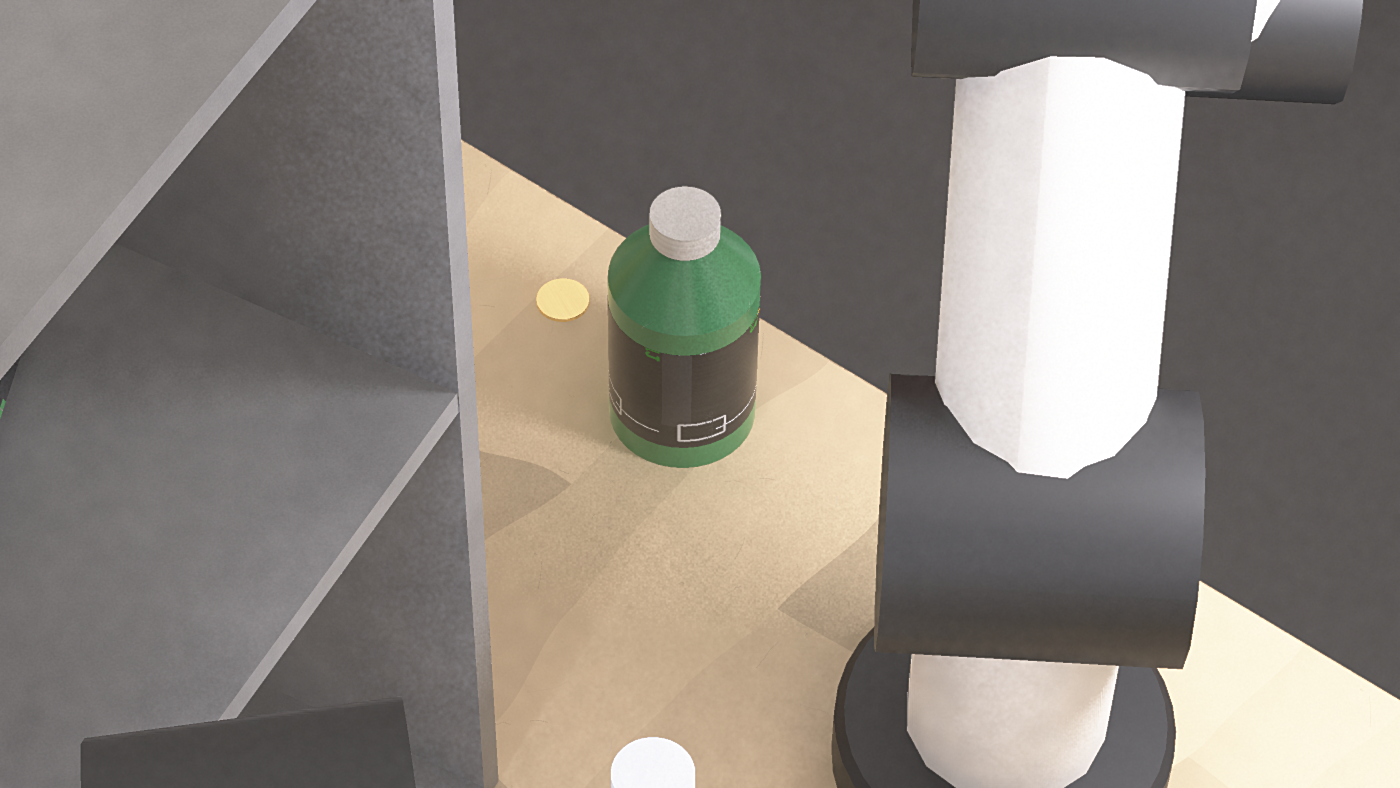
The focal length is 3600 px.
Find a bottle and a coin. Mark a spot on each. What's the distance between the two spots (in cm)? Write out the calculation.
Bottle: pixel (683, 334), depth ≈ 152.7 cm
Coin: pixel (562, 300), depth ≈ 165.7 cm
Offset across the image ≈ 5.9 cm
Depth offset = 165.7 - 152.7 = 13.0 cm
Distance = √(offset across the image² + depth offset²) = √(5.9² + 13.0²) = 14.3 cm
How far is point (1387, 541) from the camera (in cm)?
241.1
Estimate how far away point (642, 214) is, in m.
2.58
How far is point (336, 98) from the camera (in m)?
1.18
